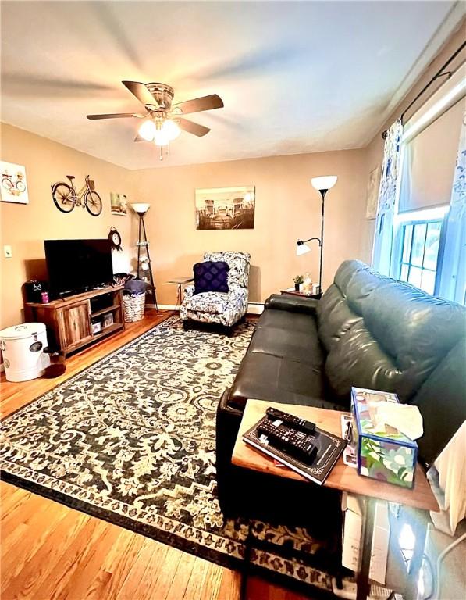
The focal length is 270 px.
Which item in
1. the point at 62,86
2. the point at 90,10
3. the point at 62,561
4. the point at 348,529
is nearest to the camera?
the point at 348,529

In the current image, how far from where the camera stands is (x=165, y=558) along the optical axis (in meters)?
1.13

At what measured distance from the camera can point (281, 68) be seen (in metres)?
1.85

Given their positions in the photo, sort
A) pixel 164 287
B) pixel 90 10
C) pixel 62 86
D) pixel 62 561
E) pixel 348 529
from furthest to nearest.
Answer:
pixel 164 287, pixel 62 86, pixel 90 10, pixel 62 561, pixel 348 529

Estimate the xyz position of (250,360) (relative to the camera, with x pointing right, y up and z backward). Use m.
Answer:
(0.12, -0.39, -1.77)

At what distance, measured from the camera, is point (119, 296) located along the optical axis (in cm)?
385

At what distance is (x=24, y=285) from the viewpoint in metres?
2.90

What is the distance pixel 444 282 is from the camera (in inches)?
58.7

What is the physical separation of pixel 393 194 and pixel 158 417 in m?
2.49

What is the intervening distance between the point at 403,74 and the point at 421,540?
2627mm

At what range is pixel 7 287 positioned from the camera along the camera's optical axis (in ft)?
9.07

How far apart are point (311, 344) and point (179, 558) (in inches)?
57.3

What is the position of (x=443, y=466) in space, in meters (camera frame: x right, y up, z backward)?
(0.59, -0.46, -0.76)

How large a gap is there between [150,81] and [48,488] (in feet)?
8.81

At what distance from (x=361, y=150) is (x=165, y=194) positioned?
2.99 meters

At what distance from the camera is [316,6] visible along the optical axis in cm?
134

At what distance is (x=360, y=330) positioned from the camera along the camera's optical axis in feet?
5.19

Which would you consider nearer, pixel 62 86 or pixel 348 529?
pixel 348 529

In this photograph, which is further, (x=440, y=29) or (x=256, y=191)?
(x=256, y=191)

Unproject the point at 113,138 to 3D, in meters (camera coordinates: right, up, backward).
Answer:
(-1.39, 1.87, -3.16)

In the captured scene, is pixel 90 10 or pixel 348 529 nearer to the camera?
pixel 348 529

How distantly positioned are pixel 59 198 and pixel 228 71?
252 cm

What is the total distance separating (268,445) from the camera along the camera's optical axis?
86cm
